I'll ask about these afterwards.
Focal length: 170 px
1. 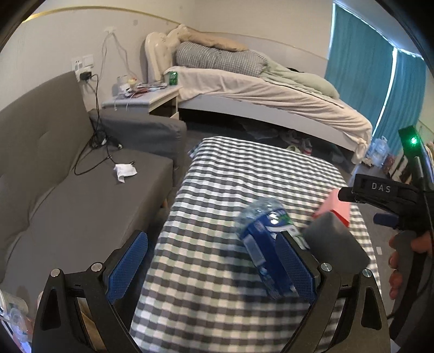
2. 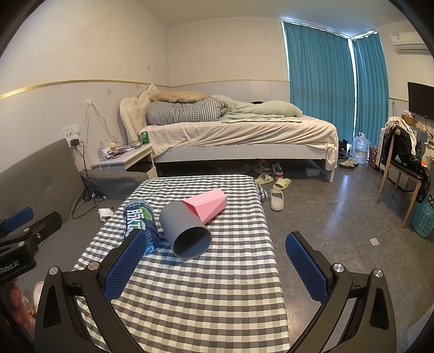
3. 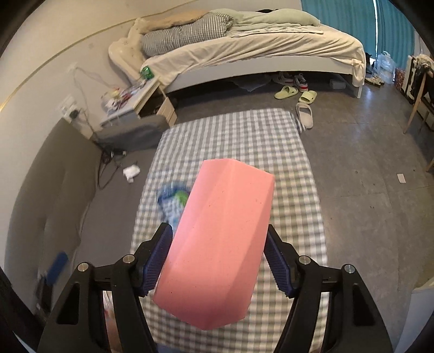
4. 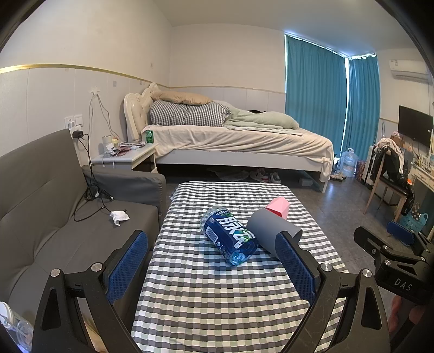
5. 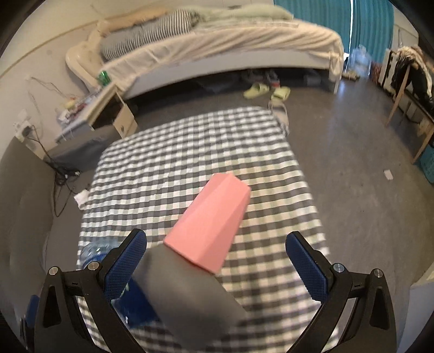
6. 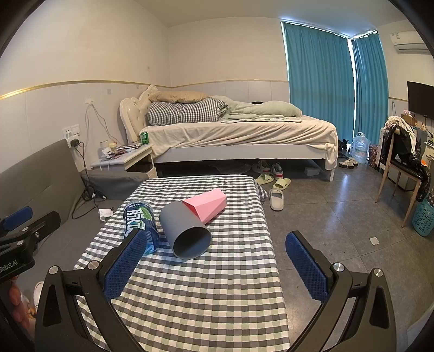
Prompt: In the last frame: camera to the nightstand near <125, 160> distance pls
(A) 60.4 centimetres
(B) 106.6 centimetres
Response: (B) 106.6 centimetres

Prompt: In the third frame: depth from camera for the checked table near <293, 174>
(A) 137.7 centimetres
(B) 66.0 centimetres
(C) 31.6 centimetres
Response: (C) 31.6 centimetres

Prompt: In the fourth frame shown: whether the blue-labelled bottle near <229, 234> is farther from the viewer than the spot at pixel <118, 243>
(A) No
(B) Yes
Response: (A) No

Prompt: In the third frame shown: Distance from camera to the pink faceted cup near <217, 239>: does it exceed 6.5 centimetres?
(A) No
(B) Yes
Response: (B) Yes

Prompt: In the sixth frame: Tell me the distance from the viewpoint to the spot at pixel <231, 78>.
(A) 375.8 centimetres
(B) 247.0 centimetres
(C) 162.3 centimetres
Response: (B) 247.0 centimetres

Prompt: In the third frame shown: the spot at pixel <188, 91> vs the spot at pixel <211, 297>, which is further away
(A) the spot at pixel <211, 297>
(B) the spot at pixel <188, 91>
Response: (B) the spot at pixel <188, 91>

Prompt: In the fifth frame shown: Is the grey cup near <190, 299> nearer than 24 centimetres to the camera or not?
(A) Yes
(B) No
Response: (A) Yes

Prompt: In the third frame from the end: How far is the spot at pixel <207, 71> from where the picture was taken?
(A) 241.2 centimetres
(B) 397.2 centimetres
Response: (A) 241.2 centimetres

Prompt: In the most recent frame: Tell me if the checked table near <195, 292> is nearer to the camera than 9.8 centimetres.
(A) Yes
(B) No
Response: (B) No

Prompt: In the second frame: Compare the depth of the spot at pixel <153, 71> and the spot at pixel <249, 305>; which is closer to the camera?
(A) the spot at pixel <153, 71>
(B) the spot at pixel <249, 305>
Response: (B) the spot at pixel <249, 305>

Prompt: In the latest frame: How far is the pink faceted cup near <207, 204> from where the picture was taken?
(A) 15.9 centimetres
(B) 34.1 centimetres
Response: (B) 34.1 centimetres

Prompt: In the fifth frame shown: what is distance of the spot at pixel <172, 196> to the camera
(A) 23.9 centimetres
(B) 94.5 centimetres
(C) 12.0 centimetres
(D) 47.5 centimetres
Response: (A) 23.9 centimetres

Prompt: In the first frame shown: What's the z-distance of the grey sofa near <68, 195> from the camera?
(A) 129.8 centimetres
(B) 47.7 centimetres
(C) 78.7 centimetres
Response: (B) 47.7 centimetres

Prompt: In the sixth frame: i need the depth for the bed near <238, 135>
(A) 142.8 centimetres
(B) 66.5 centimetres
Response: (A) 142.8 centimetres

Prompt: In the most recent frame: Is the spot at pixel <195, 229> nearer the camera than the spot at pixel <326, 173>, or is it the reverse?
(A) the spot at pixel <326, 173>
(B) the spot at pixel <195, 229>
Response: (B) the spot at pixel <195, 229>

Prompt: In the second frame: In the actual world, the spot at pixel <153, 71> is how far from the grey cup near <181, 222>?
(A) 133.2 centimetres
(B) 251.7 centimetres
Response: (B) 251.7 centimetres

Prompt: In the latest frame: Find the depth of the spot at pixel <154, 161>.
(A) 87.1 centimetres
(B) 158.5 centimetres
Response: (B) 158.5 centimetres

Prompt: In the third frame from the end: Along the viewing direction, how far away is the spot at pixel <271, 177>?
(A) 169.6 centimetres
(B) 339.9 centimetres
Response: (A) 169.6 centimetres

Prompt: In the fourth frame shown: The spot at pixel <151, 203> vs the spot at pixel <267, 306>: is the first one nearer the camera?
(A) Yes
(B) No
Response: (B) No

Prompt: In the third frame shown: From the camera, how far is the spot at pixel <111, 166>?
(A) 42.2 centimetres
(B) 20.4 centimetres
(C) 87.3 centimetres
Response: (C) 87.3 centimetres

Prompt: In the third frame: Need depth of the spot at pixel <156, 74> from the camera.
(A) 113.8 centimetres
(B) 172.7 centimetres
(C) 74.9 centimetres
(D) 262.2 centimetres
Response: (A) 113.8 centimetres

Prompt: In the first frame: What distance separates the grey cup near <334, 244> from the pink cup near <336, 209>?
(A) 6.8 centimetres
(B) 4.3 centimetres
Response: (A) 6.8 centimetres

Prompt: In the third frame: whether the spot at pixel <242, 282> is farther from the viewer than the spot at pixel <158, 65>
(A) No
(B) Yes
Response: (A) No

